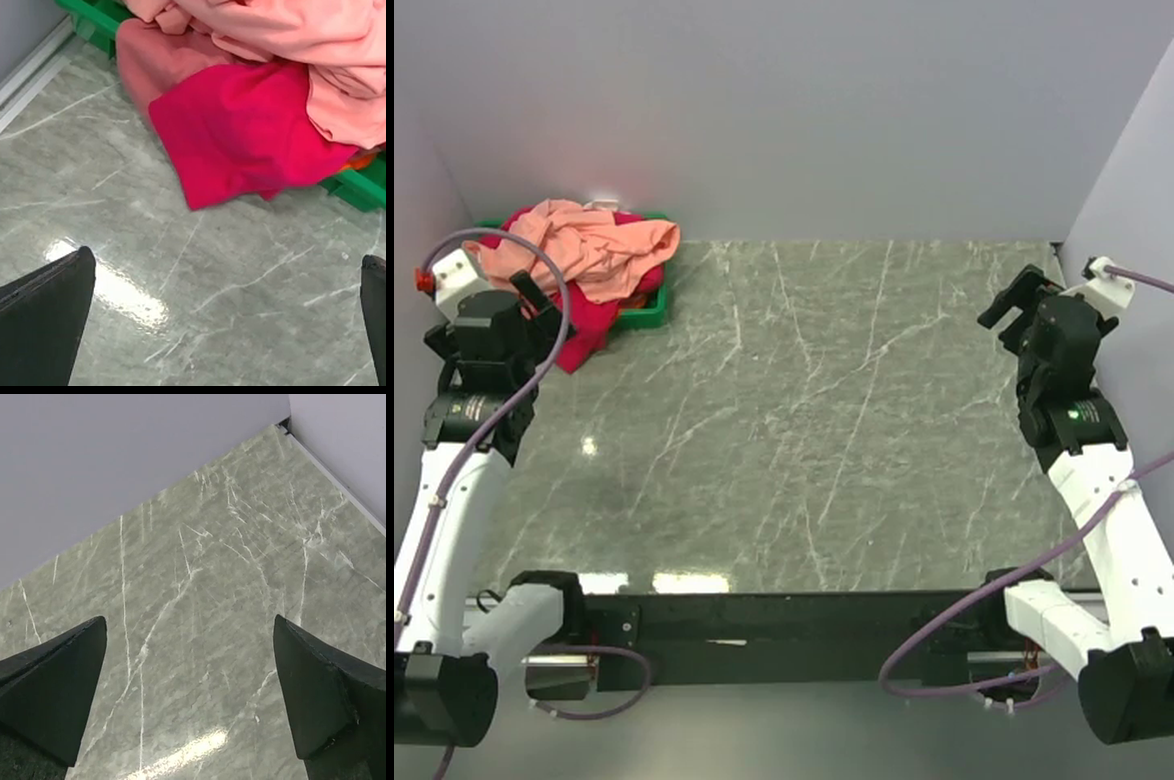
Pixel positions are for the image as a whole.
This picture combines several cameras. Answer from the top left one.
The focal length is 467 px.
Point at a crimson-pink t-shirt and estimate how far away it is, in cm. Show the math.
Position in the image: (246, 134)
Edges: (174, 166), (305, 105)
Size in pixels = √((305 − 174)² + (166 − 105)²) = 145 px
True size ≈ 12.8 cm
Depth = focal length × true size ÷ size in pixels = 467 × 12.8 ÷ 145 = 41.2 cm
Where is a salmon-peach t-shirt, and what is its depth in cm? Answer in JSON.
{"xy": [340, 15], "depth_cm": 34.2}
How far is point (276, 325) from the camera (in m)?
0.417
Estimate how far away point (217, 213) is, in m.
0.434
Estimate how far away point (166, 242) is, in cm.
41.3
